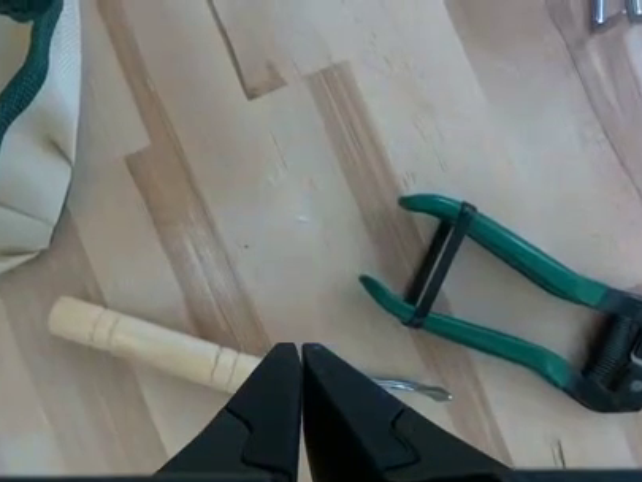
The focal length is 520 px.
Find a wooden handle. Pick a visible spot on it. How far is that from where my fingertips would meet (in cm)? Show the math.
Where the fingertips would meet: pixel (309, 372), depth ≈ 10.9 cm
Wooden handle: pixel (189, 357), depth ≈ 20.7 cm
Forward = object depth − fingertip depth = 20.7 − 10.9 = 9.8 cm
Right of the fingertips ≈ -3.8 cm
Down from the fingertips ≈ 1.1 cm
Distance = √(forward² + right² + down²) = √(9.8² + (-3.8)² + 1.1²) = 10.6 cm
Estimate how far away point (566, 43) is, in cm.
20.4
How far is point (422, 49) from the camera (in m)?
0.21
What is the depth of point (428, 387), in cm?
21.1
